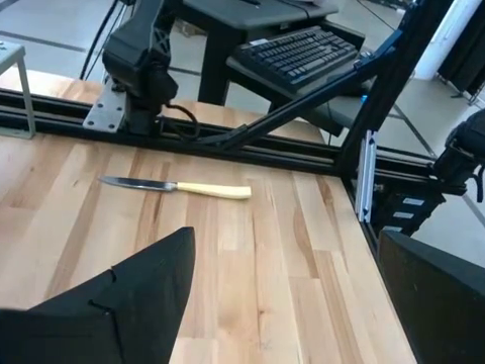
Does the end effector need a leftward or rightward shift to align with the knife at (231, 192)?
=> left
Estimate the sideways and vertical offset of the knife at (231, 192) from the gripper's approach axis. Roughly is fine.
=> left by 5 centimetres; down by 12 centimetres
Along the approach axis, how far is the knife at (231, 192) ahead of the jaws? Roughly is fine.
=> about 36 centimetres
